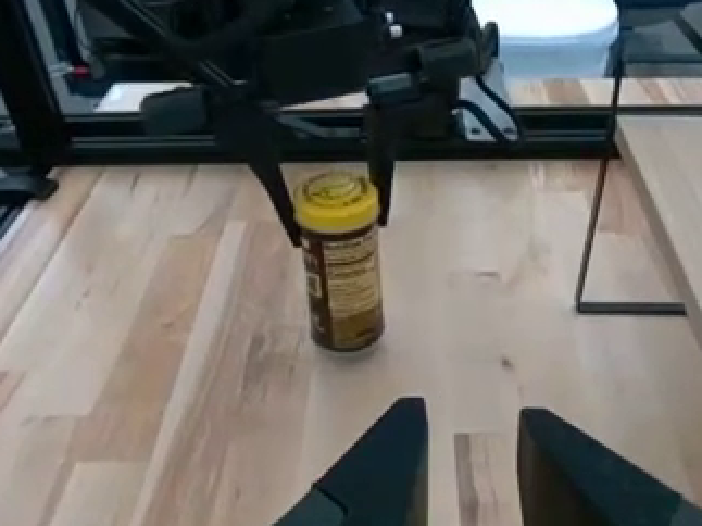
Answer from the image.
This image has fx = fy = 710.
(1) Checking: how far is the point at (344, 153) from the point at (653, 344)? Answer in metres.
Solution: 0.340 m.
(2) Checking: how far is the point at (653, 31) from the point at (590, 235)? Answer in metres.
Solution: 3.168 m.
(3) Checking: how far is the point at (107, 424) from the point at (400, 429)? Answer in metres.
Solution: 0.389 m.
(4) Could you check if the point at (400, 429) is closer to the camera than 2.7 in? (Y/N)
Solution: N.
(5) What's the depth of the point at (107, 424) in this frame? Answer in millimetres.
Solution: 440 mm.
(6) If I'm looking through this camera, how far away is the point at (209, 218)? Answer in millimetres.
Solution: 617 mm.
